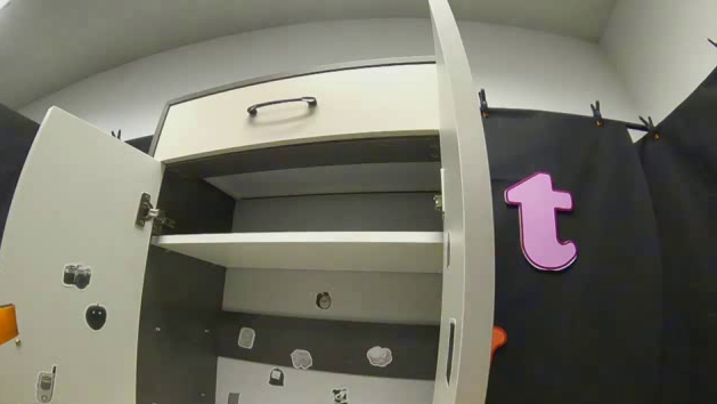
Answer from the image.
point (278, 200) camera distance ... 34.0 inches.
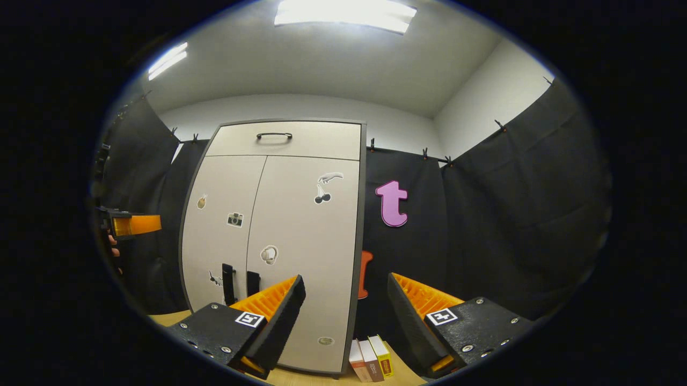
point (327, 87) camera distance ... 60.9 inches.
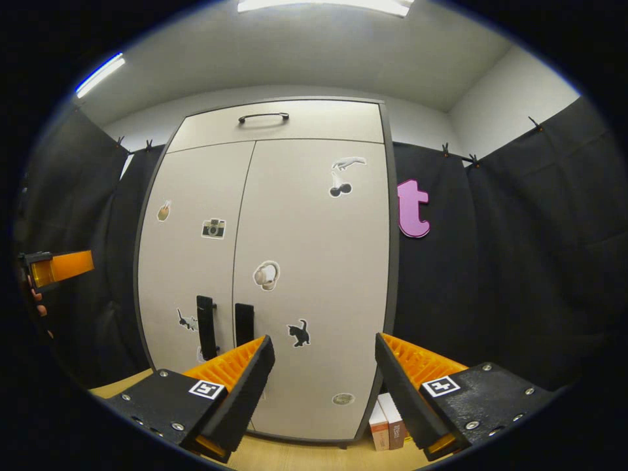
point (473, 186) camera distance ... 31.7 inches.
